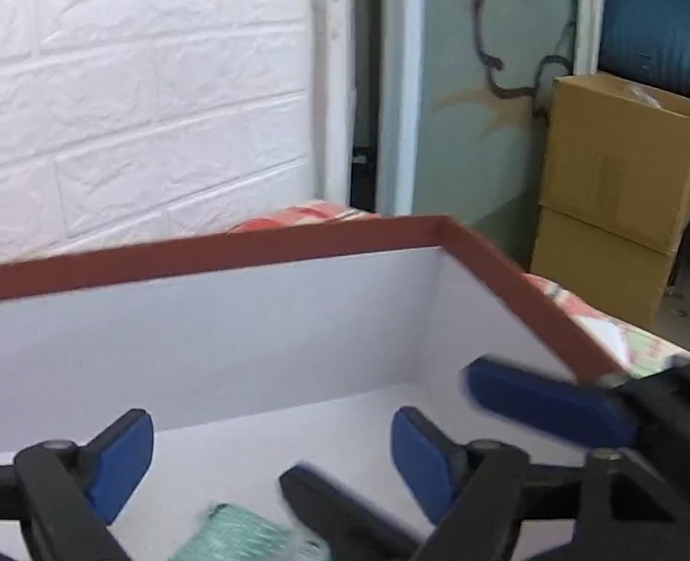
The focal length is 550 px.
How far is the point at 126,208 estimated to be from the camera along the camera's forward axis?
44.0cm

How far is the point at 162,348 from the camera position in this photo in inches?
8.95

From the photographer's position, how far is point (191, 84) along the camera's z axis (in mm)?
449

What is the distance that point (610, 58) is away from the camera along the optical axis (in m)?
1.24

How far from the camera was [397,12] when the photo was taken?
603mm

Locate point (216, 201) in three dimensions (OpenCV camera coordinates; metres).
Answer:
(-0.122, -0.077, 0.517)

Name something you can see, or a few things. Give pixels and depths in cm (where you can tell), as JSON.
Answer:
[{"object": "teal packet", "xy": [237, 540]}, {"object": "open box", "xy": [137, 263], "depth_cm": 21.2}]

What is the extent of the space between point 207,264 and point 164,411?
0.234 ft

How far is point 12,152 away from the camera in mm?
340

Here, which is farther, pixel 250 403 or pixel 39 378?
pixel 250 403

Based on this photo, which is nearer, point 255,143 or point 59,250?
point 59,250

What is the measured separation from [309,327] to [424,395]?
0.07m

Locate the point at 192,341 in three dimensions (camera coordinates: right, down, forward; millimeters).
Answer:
(-66, 27, 232)

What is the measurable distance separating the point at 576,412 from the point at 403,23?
22.54 inches

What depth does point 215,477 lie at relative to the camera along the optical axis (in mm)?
222

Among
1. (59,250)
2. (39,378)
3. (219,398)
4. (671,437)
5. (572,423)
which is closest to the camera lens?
(671,437)

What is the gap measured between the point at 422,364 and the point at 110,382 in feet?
0.49

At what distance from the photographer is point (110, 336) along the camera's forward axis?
216mm
